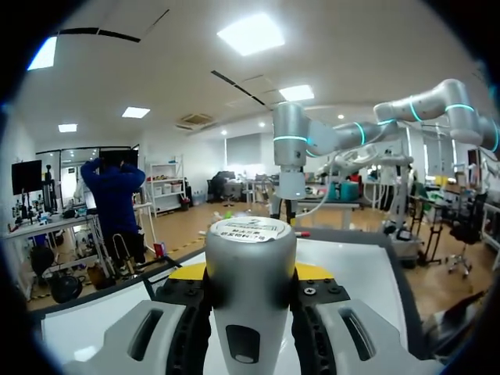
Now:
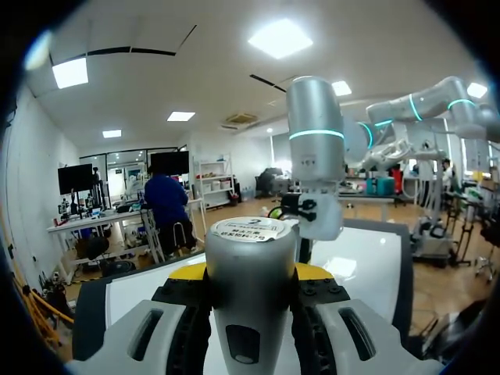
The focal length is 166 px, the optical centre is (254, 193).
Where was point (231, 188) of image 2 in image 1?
[182, 192]
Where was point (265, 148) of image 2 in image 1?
[218, 151]
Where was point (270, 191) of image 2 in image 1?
[222, 195]
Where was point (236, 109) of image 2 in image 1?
[192, 109]
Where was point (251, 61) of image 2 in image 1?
[215, 55]
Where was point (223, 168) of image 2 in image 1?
[175, 170]
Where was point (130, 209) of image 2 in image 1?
[75, 214]
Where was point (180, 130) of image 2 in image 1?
[134, 128]
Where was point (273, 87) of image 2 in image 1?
[234, 87]
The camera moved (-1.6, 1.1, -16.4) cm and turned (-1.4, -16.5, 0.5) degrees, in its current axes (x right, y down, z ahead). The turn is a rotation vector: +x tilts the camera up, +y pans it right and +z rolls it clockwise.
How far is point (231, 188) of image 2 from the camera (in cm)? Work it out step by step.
Match in image 1: (182, 192)
Lens distortion: small
Without the rotation = (182, 192) rotated by (1.4, 16.5, -0.5) degrees = (234, 189)
Parallax in x = 234 - 231 = 3 px, too small to triangulate
Depth by eye: about 539.3 cm
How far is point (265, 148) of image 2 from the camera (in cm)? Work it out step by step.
Match in image 1: (218, 151)
Lens distortion: small
Without the rotation = (218, 151) rotated by (1.4, 16.5, -0.5) degrees = (266, 148)
Parallax in x = 266 - 265 = 1 px, too small to triangulate
Depth by eye: about 622.6 cm
